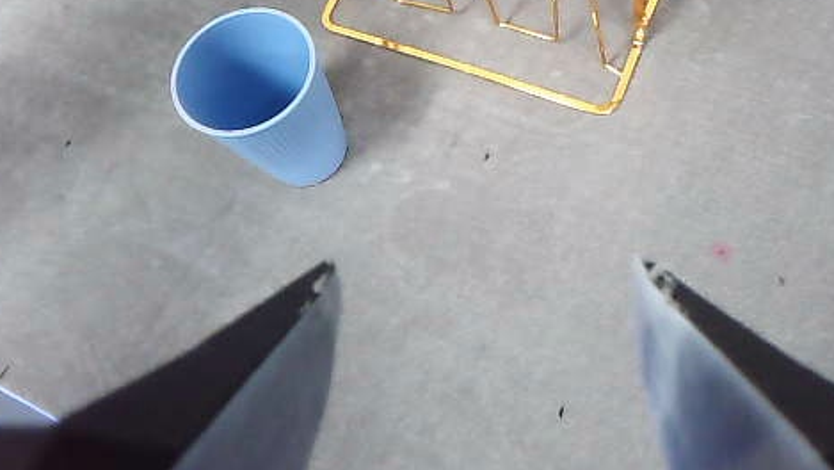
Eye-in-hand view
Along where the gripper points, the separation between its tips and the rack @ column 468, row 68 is 0.43 metres.
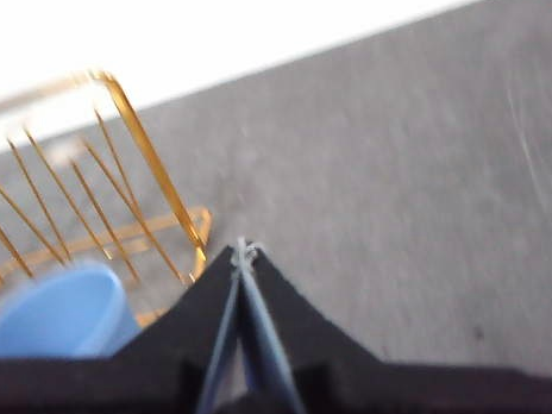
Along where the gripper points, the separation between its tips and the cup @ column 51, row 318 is 0.15 metres.
